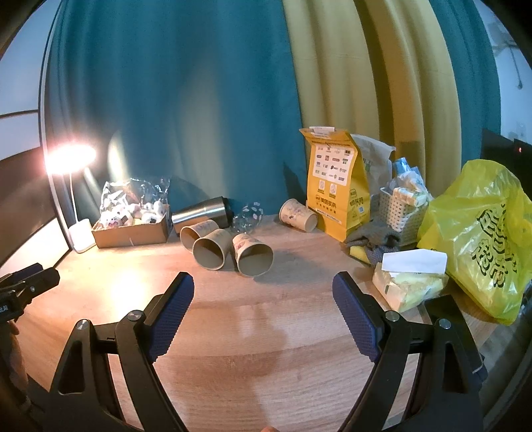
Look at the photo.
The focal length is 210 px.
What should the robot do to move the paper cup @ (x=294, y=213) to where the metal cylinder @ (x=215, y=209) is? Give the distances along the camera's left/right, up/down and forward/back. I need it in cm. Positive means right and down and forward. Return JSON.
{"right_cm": -20.8, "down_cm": -1.3, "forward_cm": 1.7}
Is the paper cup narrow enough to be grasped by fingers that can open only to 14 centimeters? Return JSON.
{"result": true}
